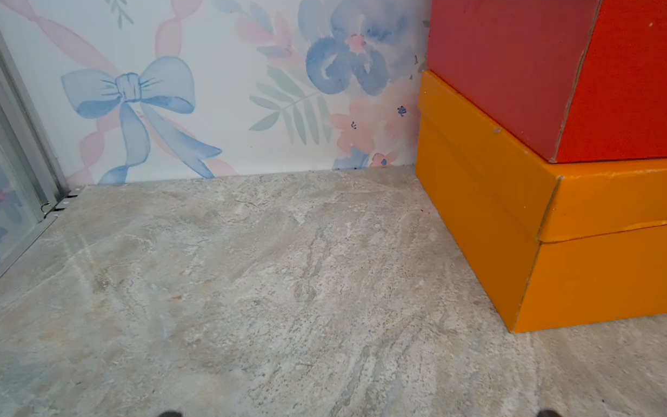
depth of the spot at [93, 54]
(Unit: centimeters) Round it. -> The spot at [93, 54] sits about 42 cm away.
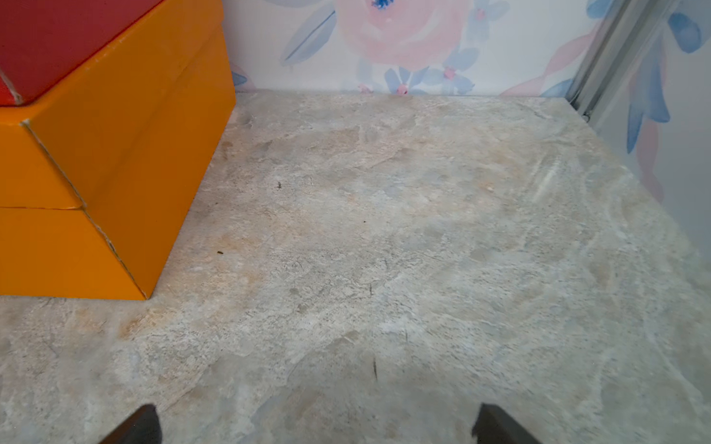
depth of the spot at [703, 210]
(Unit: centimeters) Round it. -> The spot at [703, 210] sits about 30 cm away.
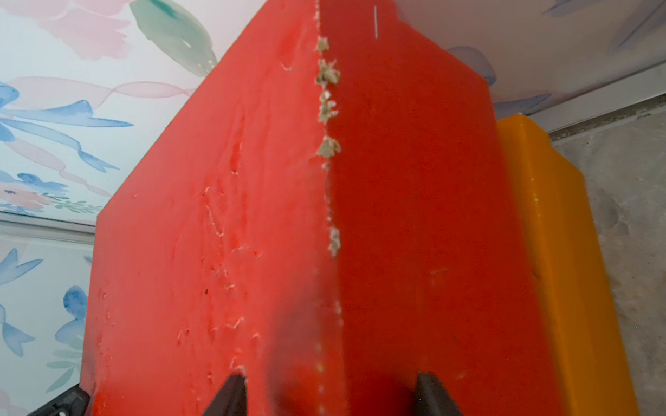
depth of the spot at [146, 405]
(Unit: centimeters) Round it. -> The spot at [146, 405] sits about 19 cm away.
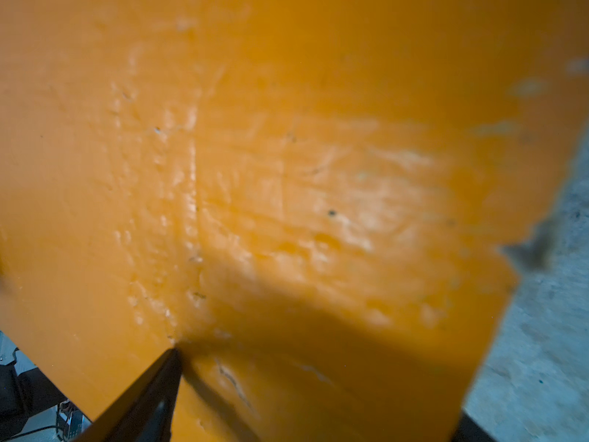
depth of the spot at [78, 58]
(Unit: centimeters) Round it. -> The spot at [78, 58] sits about 7 cm away.
